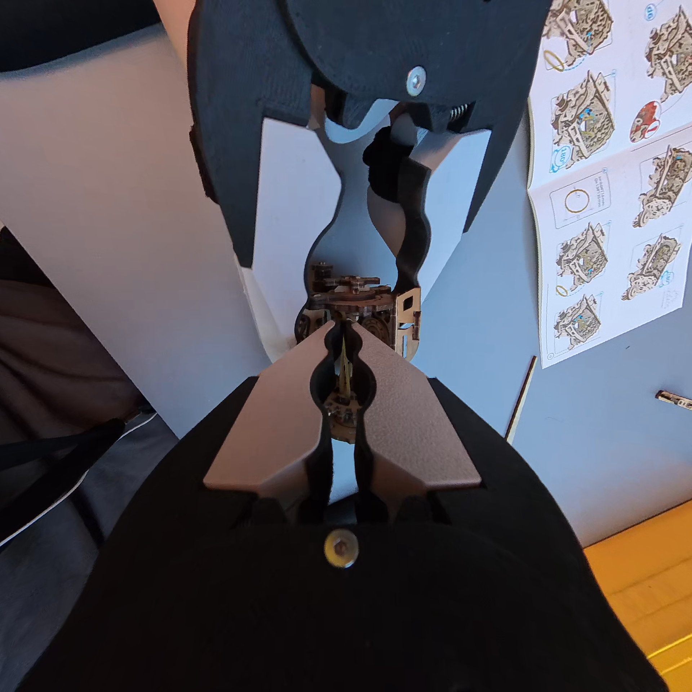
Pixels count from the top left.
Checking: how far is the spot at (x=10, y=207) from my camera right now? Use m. 0.151 metres
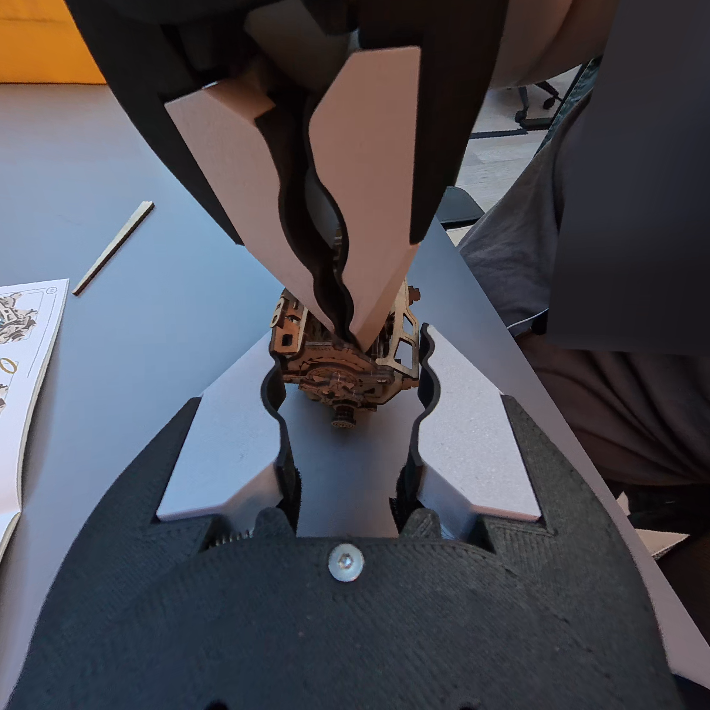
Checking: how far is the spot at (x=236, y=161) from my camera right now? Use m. 0.080 metres
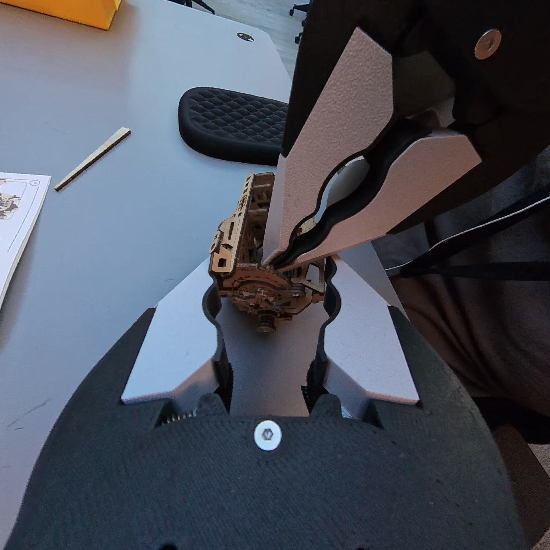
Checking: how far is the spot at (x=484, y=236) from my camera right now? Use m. 0.206 metres
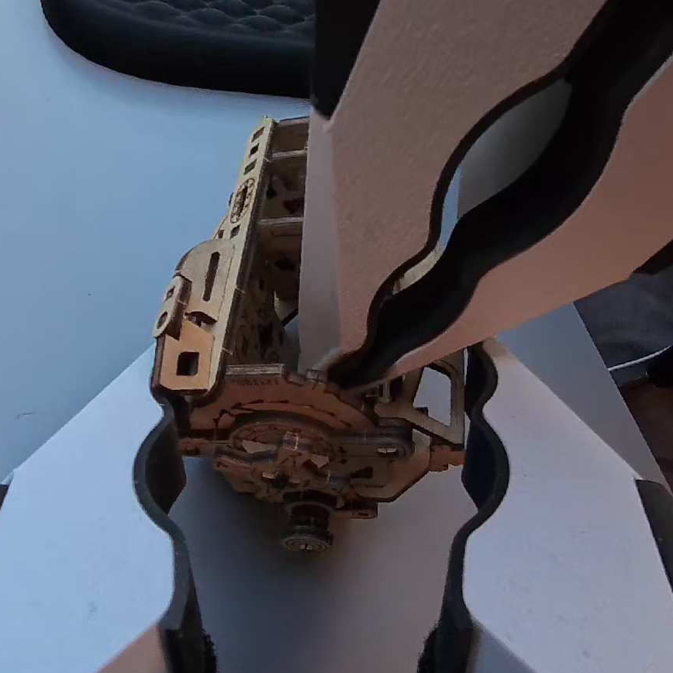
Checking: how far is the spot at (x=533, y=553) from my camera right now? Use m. 0.077 metres
